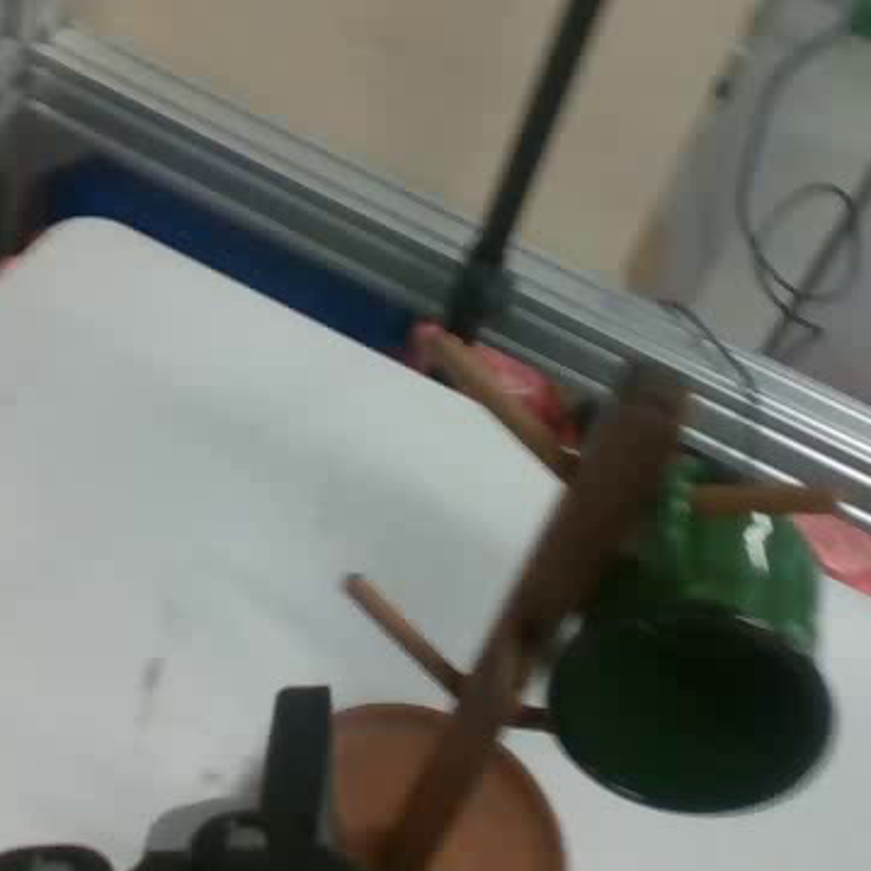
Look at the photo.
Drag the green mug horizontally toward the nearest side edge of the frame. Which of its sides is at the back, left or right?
Left
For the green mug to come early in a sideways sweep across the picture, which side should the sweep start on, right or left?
Right
